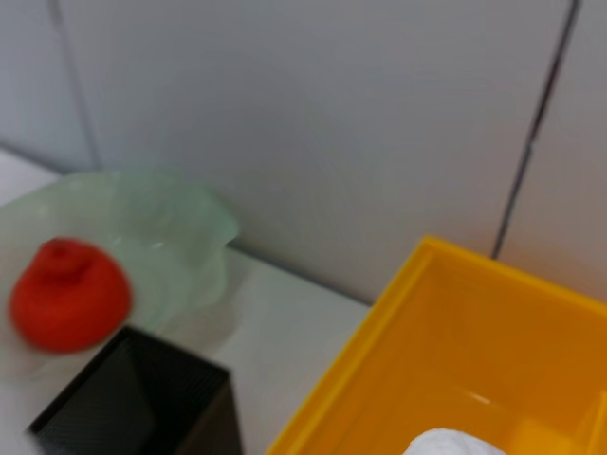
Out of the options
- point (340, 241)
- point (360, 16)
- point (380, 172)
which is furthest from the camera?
point (340, 241)

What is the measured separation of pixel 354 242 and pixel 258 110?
0.418 feet

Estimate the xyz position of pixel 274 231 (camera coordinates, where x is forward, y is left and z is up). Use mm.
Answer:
(500, 31, -2)

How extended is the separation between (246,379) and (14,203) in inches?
9.71

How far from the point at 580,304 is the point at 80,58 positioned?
0.439m

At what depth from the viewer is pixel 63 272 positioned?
16.52 inches

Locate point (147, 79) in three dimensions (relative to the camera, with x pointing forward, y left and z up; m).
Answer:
(0.473, 0.133, 0.123)

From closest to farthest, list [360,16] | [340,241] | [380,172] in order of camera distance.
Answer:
[360,16], [380,172], [340,241]

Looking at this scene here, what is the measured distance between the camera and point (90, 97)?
20.78 inches

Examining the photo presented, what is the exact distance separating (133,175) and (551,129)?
0.354 meters

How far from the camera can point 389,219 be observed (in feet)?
1.400

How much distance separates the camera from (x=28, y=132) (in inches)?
24.42

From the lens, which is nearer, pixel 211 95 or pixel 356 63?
pixel 356 63

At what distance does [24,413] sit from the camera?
1.321ft

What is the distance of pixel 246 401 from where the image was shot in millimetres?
409

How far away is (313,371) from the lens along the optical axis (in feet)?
1.404

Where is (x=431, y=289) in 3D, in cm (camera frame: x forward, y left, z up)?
(39.5, -8.3, -4.2)

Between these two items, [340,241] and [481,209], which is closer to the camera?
[481,209]

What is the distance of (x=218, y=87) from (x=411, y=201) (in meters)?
0.169

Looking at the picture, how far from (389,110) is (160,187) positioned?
234mm

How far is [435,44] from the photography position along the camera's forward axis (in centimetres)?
33.3

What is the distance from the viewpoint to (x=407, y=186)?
1.315 feet

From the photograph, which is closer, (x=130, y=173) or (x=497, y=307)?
(x=497, y=307)
